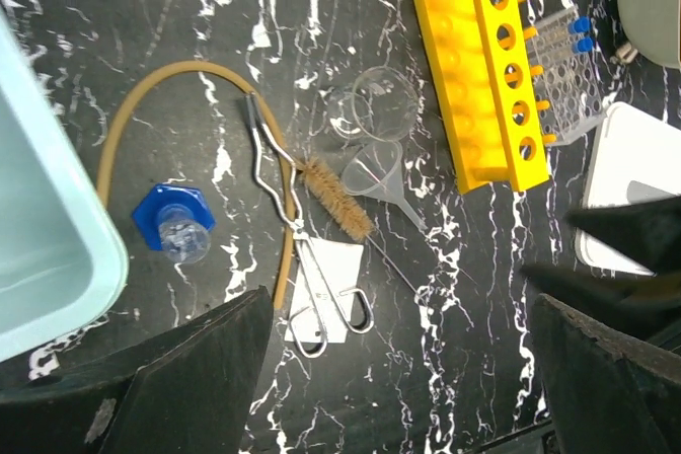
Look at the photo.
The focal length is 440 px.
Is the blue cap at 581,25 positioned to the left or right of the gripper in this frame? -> Right
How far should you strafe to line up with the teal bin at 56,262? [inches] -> 9.4in to the left
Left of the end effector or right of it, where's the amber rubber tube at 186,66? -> Left
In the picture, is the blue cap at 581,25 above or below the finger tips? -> Above
